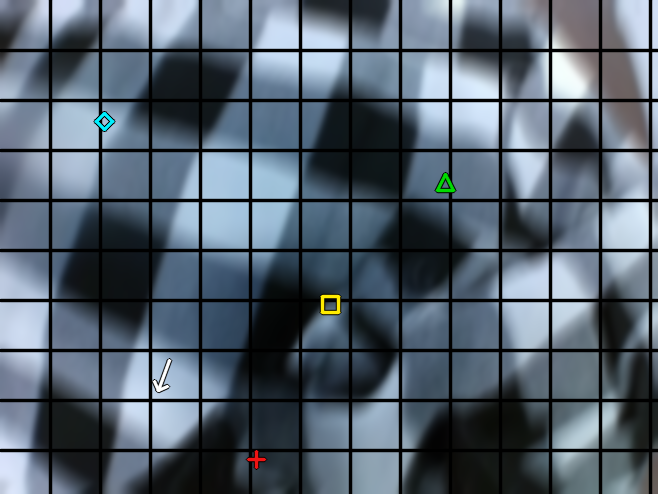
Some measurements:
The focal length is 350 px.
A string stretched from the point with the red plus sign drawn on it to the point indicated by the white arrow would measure 4.3cm.
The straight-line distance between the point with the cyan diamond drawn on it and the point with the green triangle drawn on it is 14.2cm.
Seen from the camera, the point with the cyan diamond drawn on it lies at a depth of 11.8cm.
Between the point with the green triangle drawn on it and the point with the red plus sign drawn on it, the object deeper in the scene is the point with the green triangle drawn on it.
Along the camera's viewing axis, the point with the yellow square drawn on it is 11.0cm out.
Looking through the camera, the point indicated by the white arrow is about 10.8cm away.
